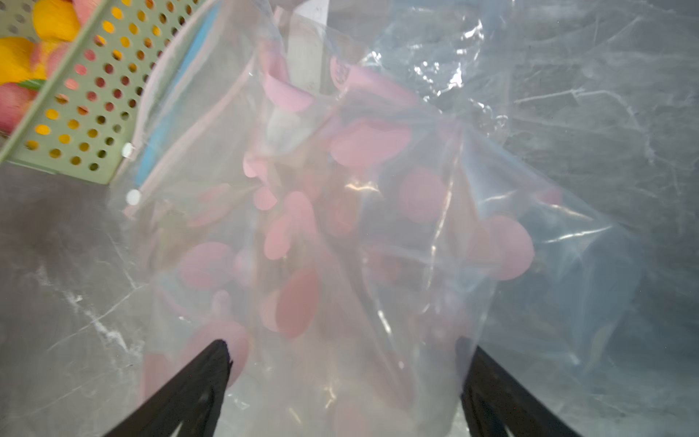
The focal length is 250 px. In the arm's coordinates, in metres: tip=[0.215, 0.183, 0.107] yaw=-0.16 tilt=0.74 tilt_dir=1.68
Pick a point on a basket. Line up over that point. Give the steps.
Basket: at (74, 131)
Spot straight below the gripper: (373, 316)
Gap right in the image ≈ -0.269 m
Gap up in the image ≈ 0.150 m
Image right, in the arm's axes = (cos(yaw), sin(yaw)) = (cos(-0.16), sin(-0.16)) = (0.987, -0.159)
Image up, in the arm's axes = (-sin(yaw), cos(yaw)) = (0.159, 0.987)
Move = gap right × image right + gap up × image up = -0.269 × (0.987, -0.159) + 0.150 × (0.159, 0.987) = (-0.242, 0.191) m
Target = tip + move = (0.215, 0.183) + (-0.242, 0.191) = (-0.027, 0.374) m
Distance to move = √((-0.242)² + 0.191²) = 0.308 m
Lined up to begin with (within 0.02 m)? 0.308 ≥ 0.02, so no
